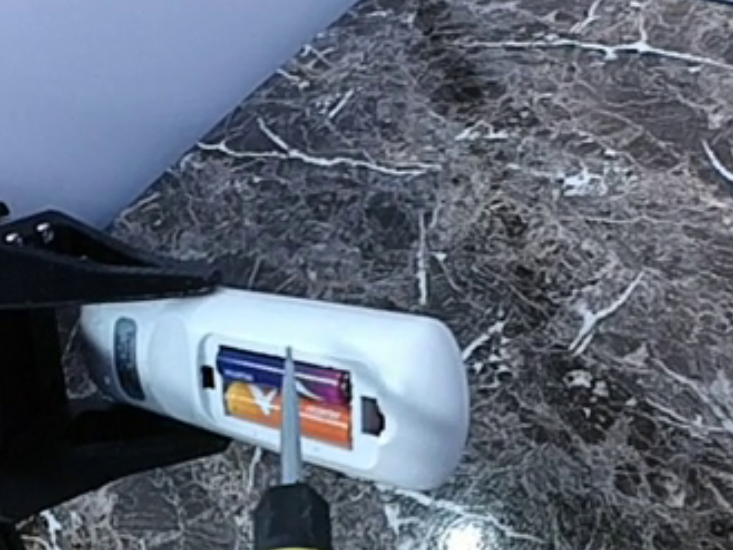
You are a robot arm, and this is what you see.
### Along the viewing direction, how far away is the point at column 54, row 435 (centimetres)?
The camera is 23.7 centimetres from the point at column 54, row 435.

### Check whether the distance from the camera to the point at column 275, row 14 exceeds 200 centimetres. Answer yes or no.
no

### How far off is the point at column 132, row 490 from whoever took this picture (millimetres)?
495 millimetres, roughly.

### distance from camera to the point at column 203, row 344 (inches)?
8.4 inches, roughly.

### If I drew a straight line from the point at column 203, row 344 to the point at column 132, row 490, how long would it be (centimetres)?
Around 33.0 centimetres.

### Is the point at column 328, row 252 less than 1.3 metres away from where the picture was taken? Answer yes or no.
yes

